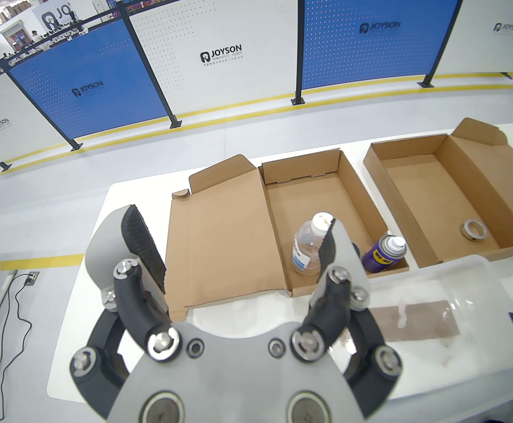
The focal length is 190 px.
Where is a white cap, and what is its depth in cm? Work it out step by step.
Position in the image: (321, 222)
Opposite edges: (315, 235), (325, 212)
Apparent size = sqrt((325 - 315)**2 + (235 - 212)**2) = 25 px
True size ~ 3.5 cm
Depth = focal length * true size / apparent size = 190 * 3.5 / 25 = 26.6 cm
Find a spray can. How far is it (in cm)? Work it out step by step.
Position in the image: (389, 250)
Opposite edges: (375, 242), (392, 264)
Apparent size = sqrt((392 - 375)**2 + (264 - 242)**2) = 28 px
True size ~ 4.4 cm
Depth = focal length * true size / apparent size = 190 * 4.4 / 28 = 29.9 cm
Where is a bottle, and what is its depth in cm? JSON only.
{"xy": [309, 238], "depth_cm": 29.5}
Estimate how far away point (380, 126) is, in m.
1.78
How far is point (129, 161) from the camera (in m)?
2.07
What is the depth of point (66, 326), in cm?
42.8
